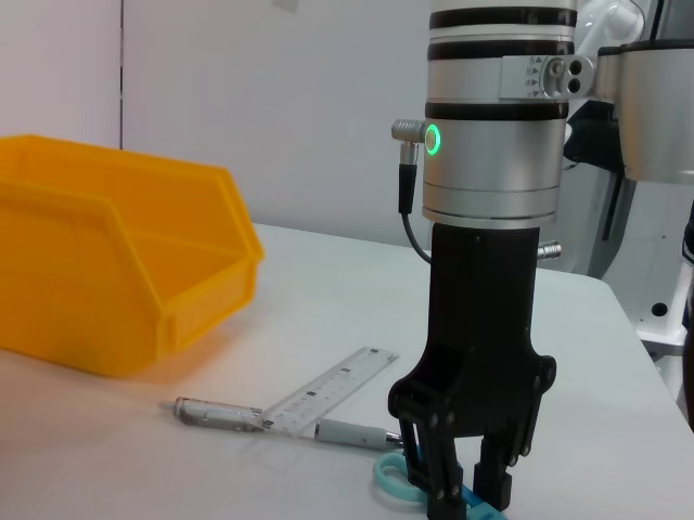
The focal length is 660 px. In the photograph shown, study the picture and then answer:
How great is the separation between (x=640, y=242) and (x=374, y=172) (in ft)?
4.435

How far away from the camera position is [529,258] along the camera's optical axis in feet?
0.864

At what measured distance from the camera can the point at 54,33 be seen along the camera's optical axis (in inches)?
26.36

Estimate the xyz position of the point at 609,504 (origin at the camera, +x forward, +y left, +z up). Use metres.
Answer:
(0.349, -0.141, -0.127)

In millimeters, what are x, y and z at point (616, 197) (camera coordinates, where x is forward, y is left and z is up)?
(1878, -779, 184)

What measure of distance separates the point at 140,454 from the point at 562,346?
0.348 meters

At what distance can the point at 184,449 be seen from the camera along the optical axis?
35.4 cm

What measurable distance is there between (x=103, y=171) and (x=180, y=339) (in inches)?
7.17

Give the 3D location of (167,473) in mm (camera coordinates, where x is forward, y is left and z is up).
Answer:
(333, 86, -106)

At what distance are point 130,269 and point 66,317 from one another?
0.066 m

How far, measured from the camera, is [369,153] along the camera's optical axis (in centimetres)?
79.1

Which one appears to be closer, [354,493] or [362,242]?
[354,493]

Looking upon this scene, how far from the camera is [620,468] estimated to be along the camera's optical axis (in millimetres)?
382

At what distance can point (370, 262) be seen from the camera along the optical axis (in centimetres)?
70.5

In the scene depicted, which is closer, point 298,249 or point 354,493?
point 354,493

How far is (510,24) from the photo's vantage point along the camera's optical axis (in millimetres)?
234

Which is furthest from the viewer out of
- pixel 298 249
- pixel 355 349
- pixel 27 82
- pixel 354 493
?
pixel 298 249

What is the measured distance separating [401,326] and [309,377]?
12.6 centimetres

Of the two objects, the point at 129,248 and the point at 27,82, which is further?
the point at 27,82

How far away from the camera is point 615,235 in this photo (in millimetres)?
1903

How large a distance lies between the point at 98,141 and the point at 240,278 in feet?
1.343

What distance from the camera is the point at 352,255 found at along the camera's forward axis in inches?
28.70

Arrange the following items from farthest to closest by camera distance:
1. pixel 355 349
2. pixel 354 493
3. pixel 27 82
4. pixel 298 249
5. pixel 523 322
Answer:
pixel 298 249
pixel 27 82
pixel 355 349
pixel 354 493
pixel 523 322
